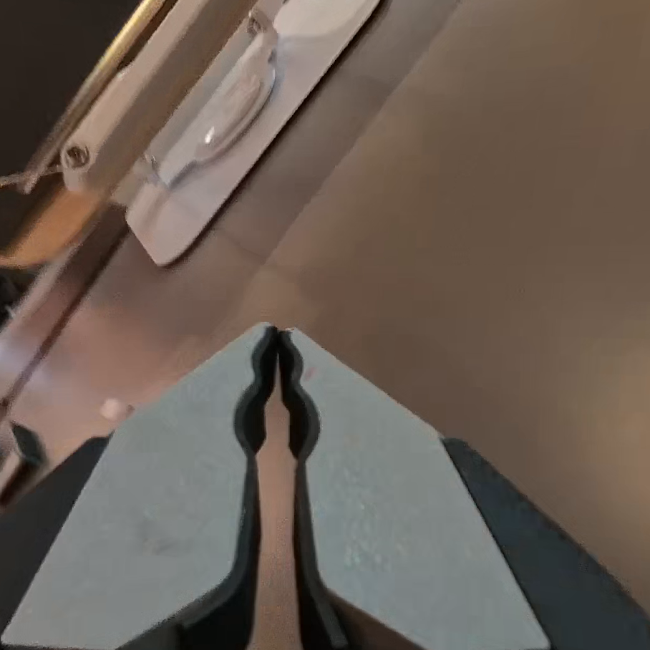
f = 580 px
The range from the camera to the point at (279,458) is 209 millimeters.
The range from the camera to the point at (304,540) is 75 millimeters.
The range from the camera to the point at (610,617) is 68 millimeters.
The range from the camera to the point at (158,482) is 82 millimeters.
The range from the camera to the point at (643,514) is 127 millimeters.
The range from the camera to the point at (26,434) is 373 millimeters.
